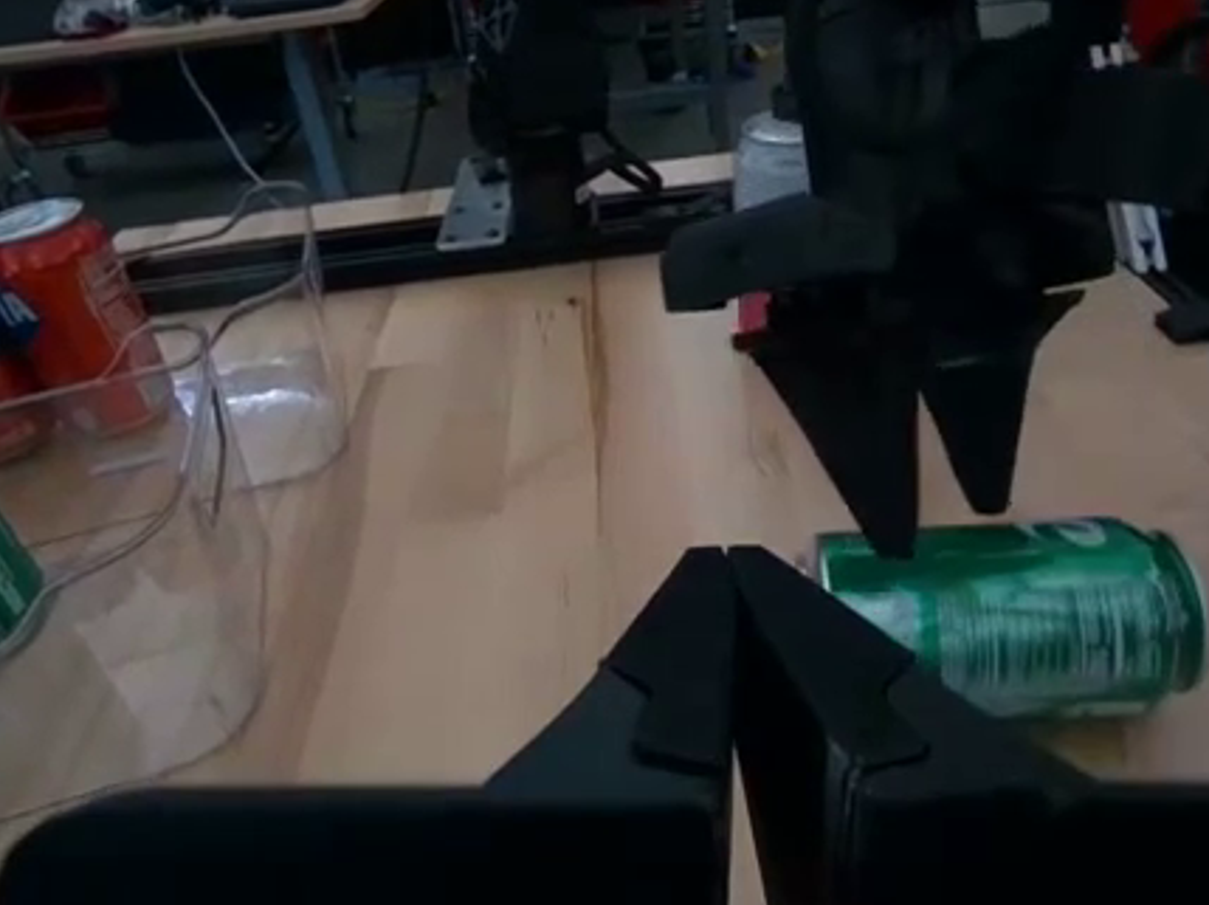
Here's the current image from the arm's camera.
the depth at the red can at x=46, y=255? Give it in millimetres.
473
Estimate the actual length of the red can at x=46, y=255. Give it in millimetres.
133
